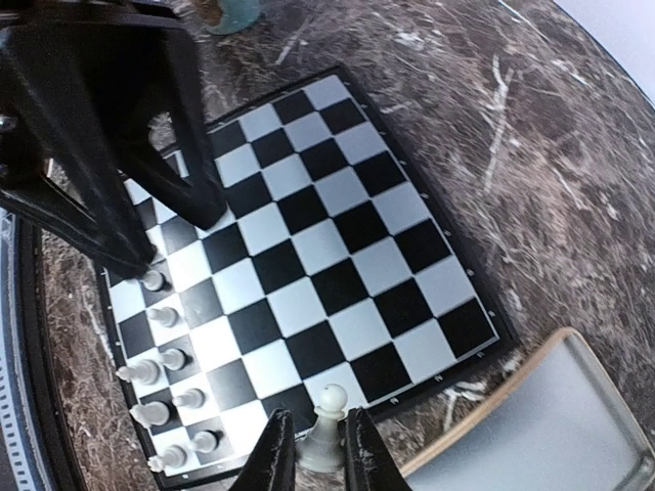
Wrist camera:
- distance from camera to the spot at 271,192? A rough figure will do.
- 0.26 m
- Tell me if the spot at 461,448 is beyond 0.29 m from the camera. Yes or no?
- no
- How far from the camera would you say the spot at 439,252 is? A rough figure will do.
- 0.23 m
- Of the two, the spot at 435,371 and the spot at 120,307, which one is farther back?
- the spot at 120,307
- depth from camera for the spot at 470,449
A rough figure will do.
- 0.20 m
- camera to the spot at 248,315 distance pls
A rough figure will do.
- 0.24 m
